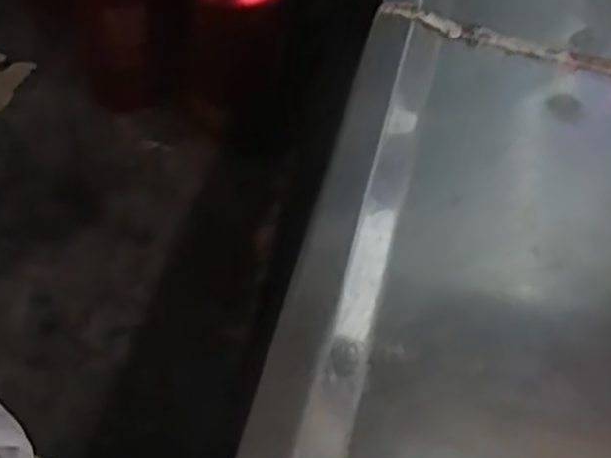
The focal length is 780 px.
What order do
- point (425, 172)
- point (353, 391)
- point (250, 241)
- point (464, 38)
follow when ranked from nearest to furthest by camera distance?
point (353, 391), point (425, 172), point (464, 38), point (250, 241)

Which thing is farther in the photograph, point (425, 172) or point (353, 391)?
point (425, 172)

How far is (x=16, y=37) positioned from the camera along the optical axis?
0.719 meters

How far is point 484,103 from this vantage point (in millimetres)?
511

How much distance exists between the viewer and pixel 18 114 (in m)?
0.676

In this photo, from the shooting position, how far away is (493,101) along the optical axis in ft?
1.686

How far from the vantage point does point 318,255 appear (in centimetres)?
40.5

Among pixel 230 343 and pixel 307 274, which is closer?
pixel 307 274

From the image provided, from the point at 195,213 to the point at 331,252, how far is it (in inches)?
9.85

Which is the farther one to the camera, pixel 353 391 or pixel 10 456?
pixel 353 391

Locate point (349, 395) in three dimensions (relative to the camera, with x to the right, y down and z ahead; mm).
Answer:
(19, 76, 364)

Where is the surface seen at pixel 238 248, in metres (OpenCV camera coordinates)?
(-0.055, 0.015, 0.622)

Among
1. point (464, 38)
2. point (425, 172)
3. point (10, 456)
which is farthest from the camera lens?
point (464, 38)

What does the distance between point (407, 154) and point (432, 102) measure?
0.049m

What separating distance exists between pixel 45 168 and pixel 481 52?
0.358 meters

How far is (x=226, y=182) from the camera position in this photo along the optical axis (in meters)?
0.653

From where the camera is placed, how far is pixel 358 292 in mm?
393

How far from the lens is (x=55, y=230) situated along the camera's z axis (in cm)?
61.1

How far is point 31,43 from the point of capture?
706mm

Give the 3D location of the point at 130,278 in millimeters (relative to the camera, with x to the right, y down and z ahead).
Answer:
(-134, 38, 587)

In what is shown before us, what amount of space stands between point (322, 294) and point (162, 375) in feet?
0.669

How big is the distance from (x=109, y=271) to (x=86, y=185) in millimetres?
92

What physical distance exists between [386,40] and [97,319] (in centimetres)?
28.0
